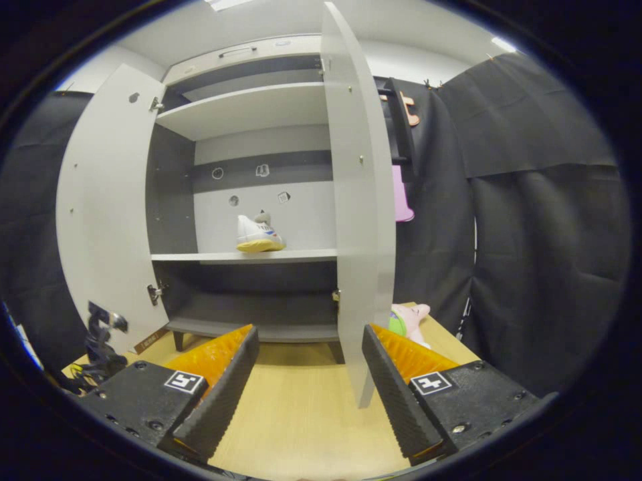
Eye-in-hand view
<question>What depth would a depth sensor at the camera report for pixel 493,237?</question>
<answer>30.9 in.</answer>
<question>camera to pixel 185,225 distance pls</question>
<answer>24.3 in, roughly.</answer>
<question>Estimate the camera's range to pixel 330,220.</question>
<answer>26.9 in from the camera.</answer>
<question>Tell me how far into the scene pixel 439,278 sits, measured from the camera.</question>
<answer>Roughly 38.0 in.</answer>
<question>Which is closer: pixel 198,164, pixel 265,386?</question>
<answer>Pixel 265,386 is closer to the camera.</answer>
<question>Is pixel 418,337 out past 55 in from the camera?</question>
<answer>No</answer>
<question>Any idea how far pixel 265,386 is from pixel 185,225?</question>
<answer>My estimate is 23.7 in.</answer>
